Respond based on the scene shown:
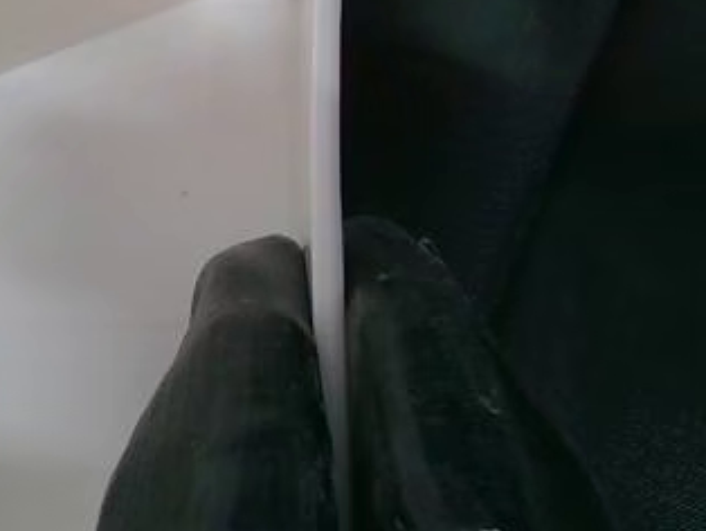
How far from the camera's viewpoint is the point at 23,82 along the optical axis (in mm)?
134

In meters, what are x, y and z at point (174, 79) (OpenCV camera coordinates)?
(-0.026, -0.027, 0.132)

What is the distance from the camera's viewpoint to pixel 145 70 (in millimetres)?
133

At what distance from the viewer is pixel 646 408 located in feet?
0.41

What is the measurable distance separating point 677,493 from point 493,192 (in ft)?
0.15

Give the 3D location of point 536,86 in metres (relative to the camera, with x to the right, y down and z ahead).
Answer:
(0.027, -0.027, 0.141)

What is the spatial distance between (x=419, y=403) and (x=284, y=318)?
1.3 cm

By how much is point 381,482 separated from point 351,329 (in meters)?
0.01

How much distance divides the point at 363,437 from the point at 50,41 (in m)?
0.09

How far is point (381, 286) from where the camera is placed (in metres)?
0.07

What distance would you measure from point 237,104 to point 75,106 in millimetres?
25

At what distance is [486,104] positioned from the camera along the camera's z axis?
14.0 cm

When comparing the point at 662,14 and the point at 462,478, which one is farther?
the point at 662,14

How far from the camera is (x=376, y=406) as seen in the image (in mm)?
66

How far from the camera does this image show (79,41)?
0.14 m

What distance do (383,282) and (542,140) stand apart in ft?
0.23

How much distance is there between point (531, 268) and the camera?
0.13m

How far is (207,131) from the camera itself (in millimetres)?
129

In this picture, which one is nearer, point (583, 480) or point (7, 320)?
point (583, 480)

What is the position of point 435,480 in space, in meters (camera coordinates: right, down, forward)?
(0.005, 0.014, 0.060)
